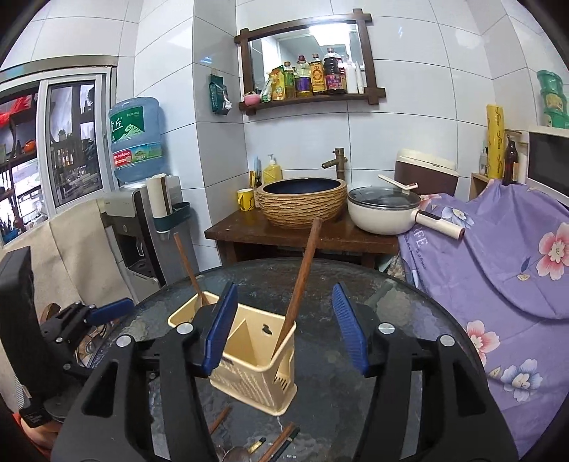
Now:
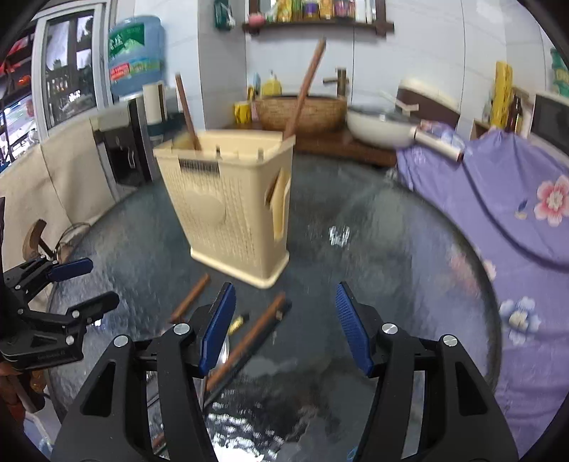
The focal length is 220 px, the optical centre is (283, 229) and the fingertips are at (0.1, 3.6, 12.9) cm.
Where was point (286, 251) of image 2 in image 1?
[294, 385]
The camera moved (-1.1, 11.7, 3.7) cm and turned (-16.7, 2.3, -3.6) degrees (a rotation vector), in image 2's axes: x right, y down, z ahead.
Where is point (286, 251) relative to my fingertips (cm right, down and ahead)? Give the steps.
Match in image 1: (294, 385)
Lens distortion: too large to triangulate
Depth by eye ≈ 29.1 cm
Right of the camera = (x - centre x) * depth / focal length = (286 - 283) * 29.1 / 220 = 0.4 cm
Down from the camera = (y - centre y) * depth / focal length = (251 - 229) * 29.1 / 220 = 2.9 cm
From the fingertips = (right, down, depth) - fingertips = (0.4, 2.9, 29.1) - (0.1, 3.6, 12.9) = (0.3, -0.7, 16.2) cm
Would the fingertips close on that exact spot? no
